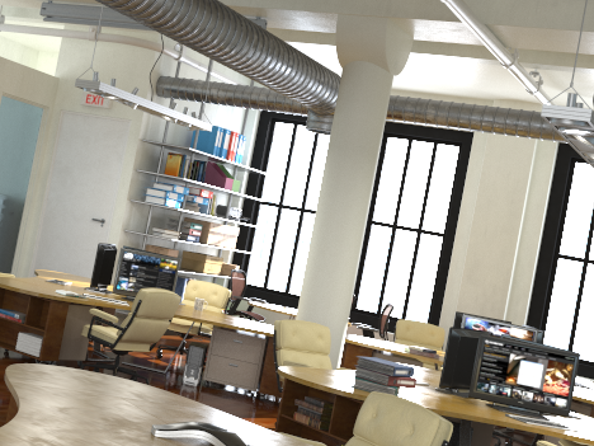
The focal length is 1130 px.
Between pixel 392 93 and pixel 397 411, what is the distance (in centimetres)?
1320

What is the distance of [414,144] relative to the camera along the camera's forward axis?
25.5m

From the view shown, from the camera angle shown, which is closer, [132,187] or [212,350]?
[212,350]

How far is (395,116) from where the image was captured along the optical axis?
1484 centimetres

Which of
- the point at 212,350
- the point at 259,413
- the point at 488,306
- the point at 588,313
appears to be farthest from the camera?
the point at 588,313

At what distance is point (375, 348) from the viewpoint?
45.6 feet

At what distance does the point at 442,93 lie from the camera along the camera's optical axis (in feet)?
61.2

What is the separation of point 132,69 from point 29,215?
271 cm

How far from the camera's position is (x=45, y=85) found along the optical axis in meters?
16.6

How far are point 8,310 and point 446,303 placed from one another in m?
8.84

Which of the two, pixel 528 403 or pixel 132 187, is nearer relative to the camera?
pixel 528 403

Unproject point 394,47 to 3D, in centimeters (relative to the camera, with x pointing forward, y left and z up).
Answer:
(1236, -97, 183)

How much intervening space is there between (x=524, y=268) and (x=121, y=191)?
20.0 feet

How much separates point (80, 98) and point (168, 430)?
482 inches

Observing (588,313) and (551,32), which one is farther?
(588,313)

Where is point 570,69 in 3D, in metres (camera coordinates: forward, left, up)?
(14.23, -3.02, 1.79)

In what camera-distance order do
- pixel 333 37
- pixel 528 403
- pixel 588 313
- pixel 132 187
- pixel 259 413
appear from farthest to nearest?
1. pixel 588 313
2. pixel 132 187
3. pixel 333 37
4. pixel 259 413
5. pixel 528 403

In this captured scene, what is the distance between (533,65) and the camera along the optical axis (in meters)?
14.3

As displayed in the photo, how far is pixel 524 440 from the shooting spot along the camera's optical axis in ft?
47.7

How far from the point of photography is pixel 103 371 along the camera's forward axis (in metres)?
11.9

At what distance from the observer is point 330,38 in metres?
15.0

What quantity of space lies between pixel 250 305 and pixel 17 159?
425 cm

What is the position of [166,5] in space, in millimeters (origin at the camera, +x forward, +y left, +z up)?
(9535, 1053, 1829)
